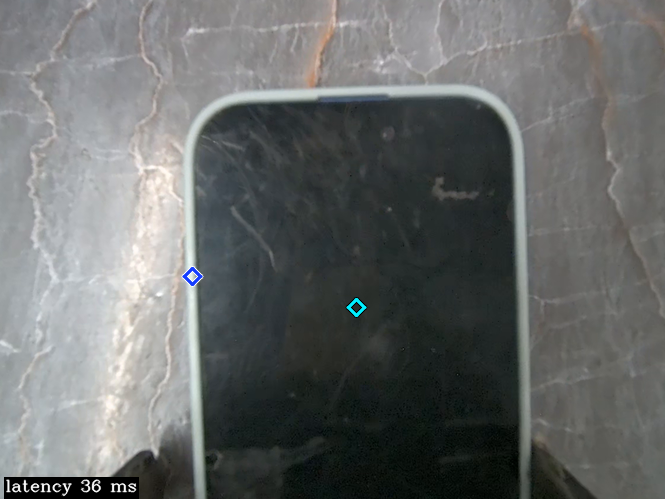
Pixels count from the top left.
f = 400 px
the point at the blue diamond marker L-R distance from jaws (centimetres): 3.3 left
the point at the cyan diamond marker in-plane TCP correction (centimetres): 0.6 right, then 3.4 up
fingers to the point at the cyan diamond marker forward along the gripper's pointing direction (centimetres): 1.6
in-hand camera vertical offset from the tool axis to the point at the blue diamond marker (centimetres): 3.9 up
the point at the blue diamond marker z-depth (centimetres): 9.5
